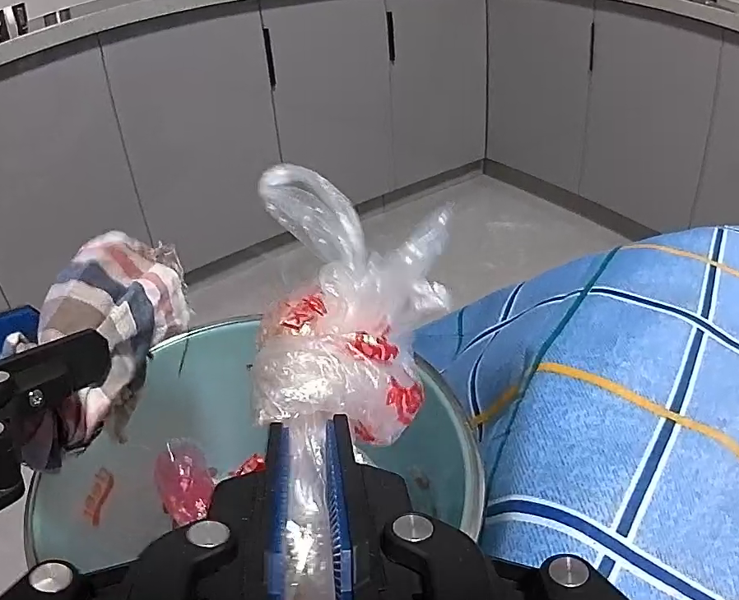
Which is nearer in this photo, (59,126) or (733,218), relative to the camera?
(59,126)

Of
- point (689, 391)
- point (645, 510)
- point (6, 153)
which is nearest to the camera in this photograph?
point (645, 510)

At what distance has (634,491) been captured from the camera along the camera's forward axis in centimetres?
17.6

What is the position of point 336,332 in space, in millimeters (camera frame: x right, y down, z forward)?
(-9, 10, 149)

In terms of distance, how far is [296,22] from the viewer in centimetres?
112.1

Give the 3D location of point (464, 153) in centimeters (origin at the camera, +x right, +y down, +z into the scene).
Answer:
(34.8, -52.1, 174.9)

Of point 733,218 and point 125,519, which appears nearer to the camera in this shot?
point 125,519

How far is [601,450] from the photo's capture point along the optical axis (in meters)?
0.195

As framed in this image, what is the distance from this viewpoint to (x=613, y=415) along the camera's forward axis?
0.210 m

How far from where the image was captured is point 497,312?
378mm

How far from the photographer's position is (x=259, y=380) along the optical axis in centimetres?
13.7

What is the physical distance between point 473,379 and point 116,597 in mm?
285

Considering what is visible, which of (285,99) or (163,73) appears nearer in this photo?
(163,73)

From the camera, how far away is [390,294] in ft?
0.526

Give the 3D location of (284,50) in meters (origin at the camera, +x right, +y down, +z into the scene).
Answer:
(-0.195, -0.620, 1.141)

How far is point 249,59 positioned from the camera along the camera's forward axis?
109.4cm

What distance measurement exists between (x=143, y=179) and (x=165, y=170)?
58 mm

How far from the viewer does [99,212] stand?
1.035 meters

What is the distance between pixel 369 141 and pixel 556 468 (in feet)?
4.505

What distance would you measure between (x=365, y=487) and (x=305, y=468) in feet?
0.079

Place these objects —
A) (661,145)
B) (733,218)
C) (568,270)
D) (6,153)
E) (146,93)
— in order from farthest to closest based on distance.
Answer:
(661,145), (733,218), (146,93), (6,153), (568,270)

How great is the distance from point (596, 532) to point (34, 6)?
5.609 ft

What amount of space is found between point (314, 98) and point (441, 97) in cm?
48.9
